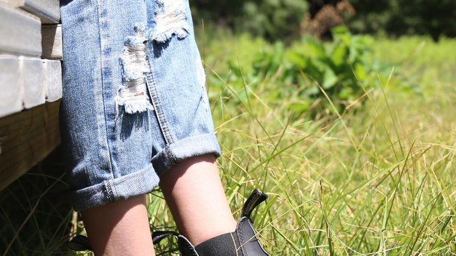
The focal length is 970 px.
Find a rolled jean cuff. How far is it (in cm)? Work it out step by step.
Pixel: (115, 189)
Endpoints: (71, 202), (157, 176)
Apparent span = sqrt((157 - 71)**2 + (202 - 176)**2) = 90 px
True span ~ 11.5 cm
Depth = focal length * true span / apparent span = 970 * 11.5 / 90 = 123.9 cm
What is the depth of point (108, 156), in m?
1.234
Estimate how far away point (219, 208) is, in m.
1.362
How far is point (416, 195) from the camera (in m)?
1.704
